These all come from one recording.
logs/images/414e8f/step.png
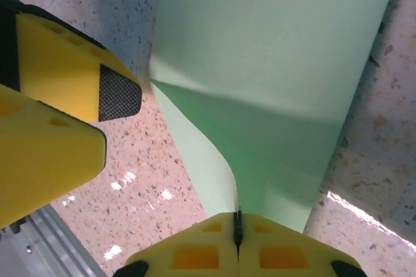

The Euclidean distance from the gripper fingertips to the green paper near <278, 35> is 3 in.
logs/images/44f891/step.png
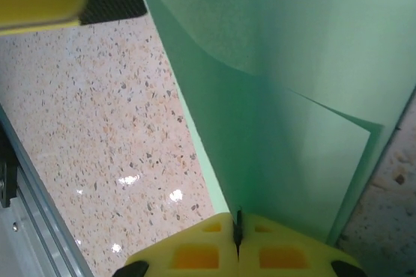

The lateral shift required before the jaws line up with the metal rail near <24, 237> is 9 in to the left.
